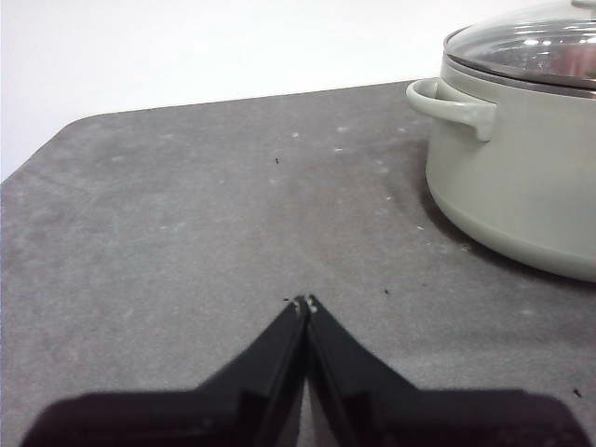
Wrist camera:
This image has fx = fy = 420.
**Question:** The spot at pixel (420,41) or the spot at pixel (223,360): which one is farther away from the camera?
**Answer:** the spot at pixel (420,41)

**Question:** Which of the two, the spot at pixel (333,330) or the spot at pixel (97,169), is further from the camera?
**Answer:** the spot at pixel (97,169)

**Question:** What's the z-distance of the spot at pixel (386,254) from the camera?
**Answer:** approx. 34.1 cm

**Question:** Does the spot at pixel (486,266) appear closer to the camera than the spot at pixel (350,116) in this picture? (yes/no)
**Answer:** yes

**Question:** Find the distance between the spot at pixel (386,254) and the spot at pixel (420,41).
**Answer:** approx. 54.3 cm

